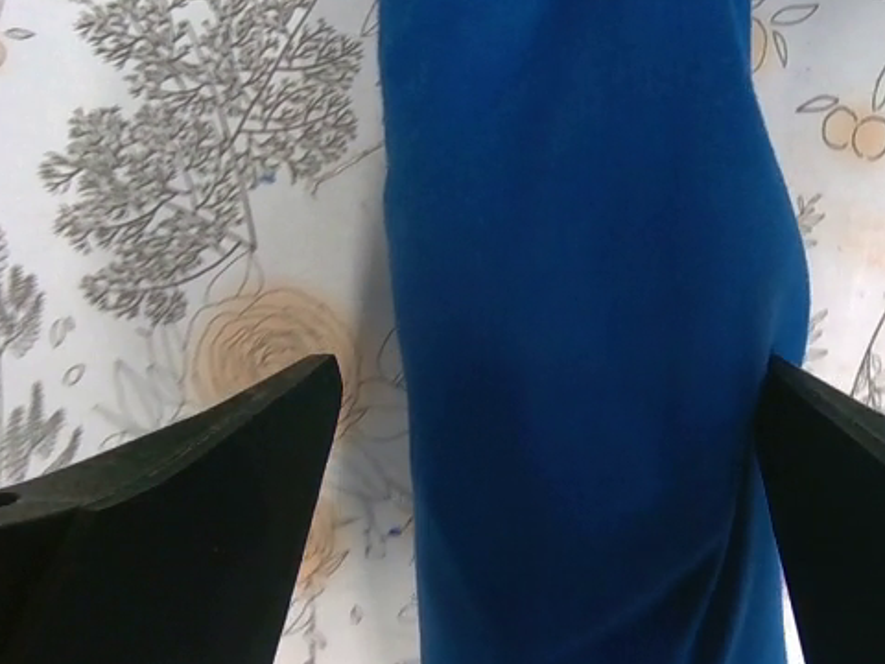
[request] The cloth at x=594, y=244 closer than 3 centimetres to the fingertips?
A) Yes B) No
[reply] B
